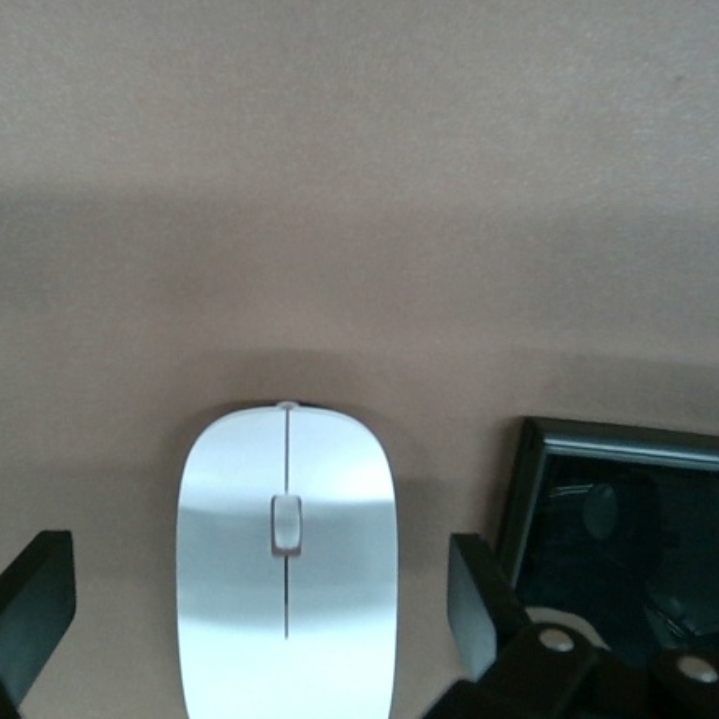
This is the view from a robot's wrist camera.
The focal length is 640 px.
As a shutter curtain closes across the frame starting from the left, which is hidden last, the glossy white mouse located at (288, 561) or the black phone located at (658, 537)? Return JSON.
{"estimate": "the black phone"}
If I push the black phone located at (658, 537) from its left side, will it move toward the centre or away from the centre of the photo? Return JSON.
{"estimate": "away from the centre"}
